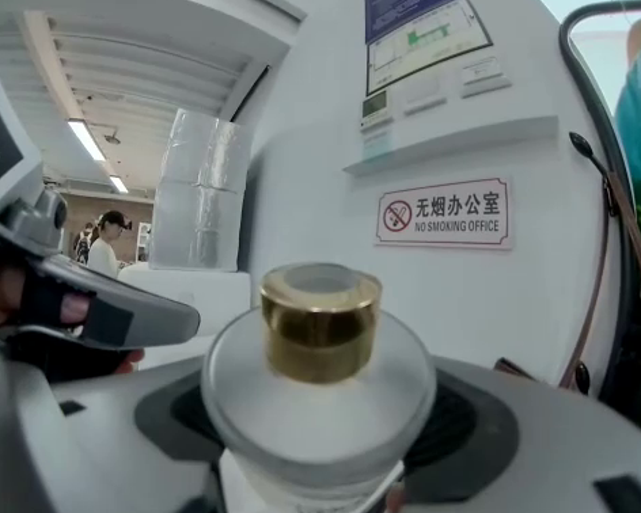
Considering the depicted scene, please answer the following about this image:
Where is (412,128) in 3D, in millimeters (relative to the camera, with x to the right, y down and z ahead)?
(169, -234, 320)

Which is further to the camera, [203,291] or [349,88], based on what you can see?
[203,291]

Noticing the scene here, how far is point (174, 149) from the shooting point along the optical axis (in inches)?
25.67

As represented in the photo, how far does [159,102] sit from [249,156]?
204.1 centimetres

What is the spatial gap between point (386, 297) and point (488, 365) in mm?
214

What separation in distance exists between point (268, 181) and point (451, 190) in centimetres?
75.4

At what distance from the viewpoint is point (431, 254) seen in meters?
0.34

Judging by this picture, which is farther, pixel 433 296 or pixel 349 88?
pixel 349 88

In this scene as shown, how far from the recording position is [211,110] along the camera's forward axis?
73.03 inches

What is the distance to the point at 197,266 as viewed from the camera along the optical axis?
734 millimetres

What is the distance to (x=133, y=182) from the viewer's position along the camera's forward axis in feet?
12.53

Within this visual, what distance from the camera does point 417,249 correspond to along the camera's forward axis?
0.35 metres

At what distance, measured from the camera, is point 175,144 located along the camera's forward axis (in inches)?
25.70

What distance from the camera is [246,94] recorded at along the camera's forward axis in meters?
1.41

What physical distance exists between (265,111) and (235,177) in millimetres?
564

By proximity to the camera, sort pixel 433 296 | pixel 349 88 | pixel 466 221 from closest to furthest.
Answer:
pixel 466 221 < pixel 433 296 < pixel 349 88

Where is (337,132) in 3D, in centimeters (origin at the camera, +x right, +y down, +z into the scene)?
(5.1, -36.5, 54.4)

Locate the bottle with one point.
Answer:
[318, 388]
